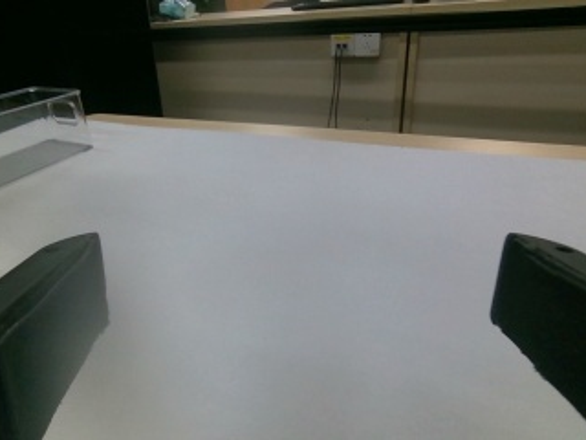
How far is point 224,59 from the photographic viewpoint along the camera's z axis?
1611 millimetres

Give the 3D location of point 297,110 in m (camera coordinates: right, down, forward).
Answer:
(0.015, -0.442, 1.620)

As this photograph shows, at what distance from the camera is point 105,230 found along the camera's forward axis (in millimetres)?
314

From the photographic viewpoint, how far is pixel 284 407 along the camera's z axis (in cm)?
17.4

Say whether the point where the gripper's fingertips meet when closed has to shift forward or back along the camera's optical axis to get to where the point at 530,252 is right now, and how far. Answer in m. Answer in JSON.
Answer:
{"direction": "back", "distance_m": 0.027}

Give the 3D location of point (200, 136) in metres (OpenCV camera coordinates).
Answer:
(-0.120, -0.108, 0.508)

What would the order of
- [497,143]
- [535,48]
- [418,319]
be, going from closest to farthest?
[418,319] < [497,143] < [535,48]

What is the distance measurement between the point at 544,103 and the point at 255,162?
1.333 m

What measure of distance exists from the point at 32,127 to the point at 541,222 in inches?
19.33

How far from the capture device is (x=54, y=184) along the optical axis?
0.401 meters

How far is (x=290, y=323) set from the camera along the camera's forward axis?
0.713ft

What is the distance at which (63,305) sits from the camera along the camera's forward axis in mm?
69

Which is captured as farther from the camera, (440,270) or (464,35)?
(464,35)

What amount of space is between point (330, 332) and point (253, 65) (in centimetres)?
154.5

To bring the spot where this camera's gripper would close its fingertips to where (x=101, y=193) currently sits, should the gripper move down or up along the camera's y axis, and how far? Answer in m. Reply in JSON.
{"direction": "up", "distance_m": 0.032}

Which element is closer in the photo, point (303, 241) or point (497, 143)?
point (303, 241)

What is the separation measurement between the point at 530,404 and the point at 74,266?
0.185m

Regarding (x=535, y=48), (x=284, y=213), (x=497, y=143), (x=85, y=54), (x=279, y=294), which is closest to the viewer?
(x=279, y=294)

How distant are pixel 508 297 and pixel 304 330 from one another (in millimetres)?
134

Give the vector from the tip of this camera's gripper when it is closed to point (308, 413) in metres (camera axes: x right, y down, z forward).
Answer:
(0.007, 0.077, 0.059)

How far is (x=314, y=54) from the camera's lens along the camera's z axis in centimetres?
149.5

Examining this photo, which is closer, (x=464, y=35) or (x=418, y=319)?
(x=418, y=319)

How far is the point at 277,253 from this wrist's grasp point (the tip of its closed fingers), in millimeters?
163

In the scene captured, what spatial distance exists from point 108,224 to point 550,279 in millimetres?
315

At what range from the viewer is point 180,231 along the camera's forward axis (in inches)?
12.04

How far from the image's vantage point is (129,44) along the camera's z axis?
1.332 meters

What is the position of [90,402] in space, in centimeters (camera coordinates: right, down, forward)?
(-9.4, 8.5, 17.8)
